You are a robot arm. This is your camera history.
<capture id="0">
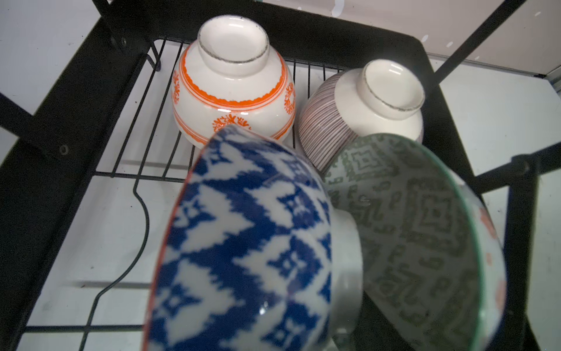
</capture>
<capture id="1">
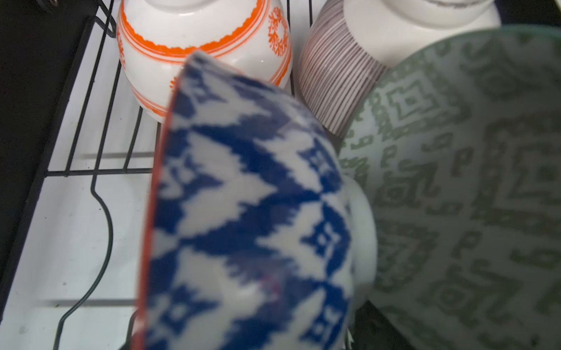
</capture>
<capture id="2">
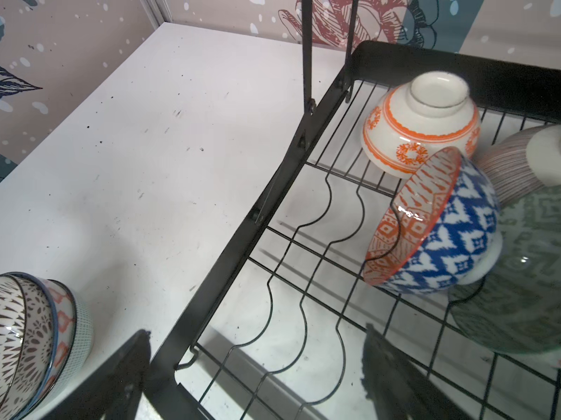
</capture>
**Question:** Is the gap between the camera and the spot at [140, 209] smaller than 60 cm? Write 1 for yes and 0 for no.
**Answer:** 1

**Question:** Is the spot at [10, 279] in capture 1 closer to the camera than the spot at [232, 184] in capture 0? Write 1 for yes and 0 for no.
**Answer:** 0

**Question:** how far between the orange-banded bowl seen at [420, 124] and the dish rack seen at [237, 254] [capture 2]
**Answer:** 20.8 cm

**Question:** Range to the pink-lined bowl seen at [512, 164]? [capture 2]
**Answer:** 22.1 cm

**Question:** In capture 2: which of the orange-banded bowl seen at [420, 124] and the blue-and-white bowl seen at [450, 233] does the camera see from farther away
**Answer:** the orange-banded bowl

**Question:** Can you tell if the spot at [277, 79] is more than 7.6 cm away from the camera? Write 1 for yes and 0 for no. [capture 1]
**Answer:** 1

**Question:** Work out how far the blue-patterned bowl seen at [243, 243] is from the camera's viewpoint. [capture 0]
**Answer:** 4.8 cm

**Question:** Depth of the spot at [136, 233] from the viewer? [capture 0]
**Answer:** 15.6 cm

